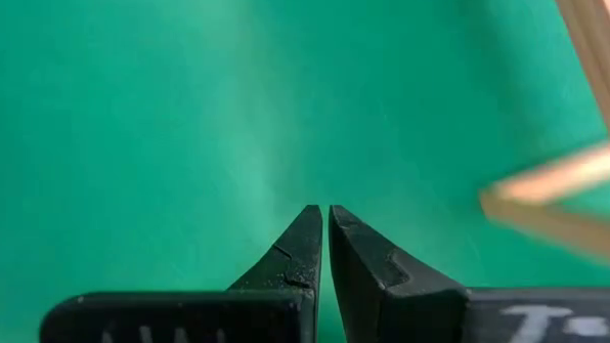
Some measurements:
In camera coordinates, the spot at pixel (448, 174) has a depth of 272mm.
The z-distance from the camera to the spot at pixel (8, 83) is 304mm.
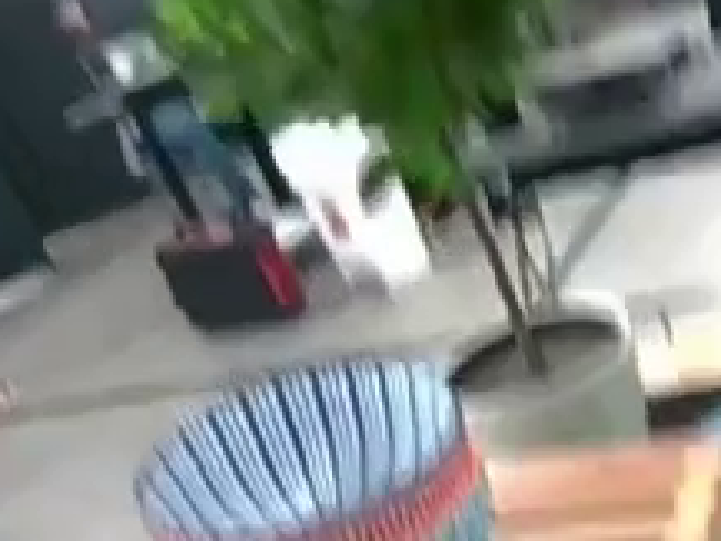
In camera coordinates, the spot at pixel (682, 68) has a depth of 1298mm.
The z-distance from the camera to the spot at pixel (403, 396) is 437mm.
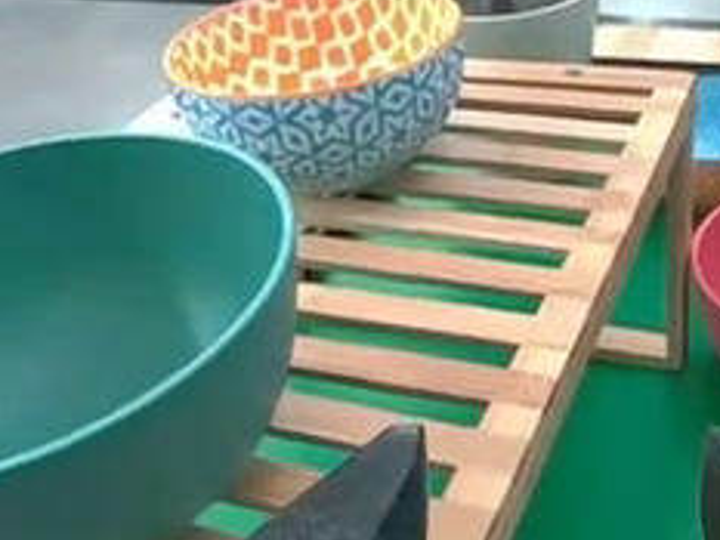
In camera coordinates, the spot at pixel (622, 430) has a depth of 508mm.
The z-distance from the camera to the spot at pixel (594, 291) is 334mm.
